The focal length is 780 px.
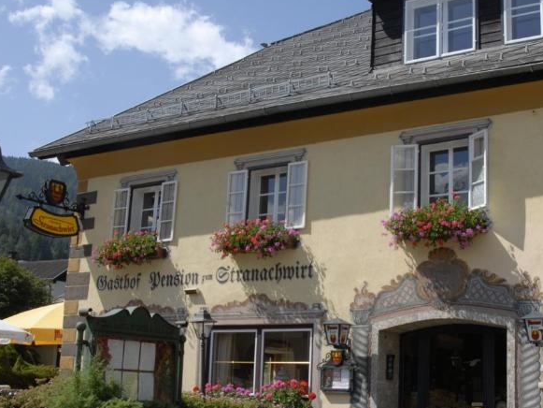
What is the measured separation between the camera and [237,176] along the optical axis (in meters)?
13.5

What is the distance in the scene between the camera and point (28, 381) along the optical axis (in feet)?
76.2

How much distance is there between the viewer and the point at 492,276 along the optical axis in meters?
10.5

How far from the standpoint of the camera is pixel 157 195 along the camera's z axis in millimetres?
14639

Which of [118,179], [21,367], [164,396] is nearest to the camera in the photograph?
[164,396]

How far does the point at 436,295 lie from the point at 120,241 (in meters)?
6.10

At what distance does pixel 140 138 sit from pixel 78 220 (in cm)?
218

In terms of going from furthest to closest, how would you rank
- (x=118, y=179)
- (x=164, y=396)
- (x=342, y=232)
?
(x=118, y=179) > (x=342, y=232) > (x=164, y=396)

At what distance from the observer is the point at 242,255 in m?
13.0

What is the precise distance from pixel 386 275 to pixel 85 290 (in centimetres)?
624

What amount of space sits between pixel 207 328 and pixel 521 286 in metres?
5.29

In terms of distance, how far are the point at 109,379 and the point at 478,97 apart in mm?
6380

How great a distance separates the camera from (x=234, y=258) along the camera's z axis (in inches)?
516

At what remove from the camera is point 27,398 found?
347 inches

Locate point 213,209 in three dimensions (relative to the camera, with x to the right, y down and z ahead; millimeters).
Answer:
(-982, 94, 13638)

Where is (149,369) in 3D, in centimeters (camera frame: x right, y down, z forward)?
(-145, 196, 941)

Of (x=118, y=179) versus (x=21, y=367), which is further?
(x=21, y=367)

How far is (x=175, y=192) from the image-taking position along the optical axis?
14.2 m

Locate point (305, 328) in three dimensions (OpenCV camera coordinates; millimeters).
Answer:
(522, 1942, 12132)

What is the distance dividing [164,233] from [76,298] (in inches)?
91.4

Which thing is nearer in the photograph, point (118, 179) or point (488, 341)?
point (488, 341)

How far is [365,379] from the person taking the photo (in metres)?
11.3
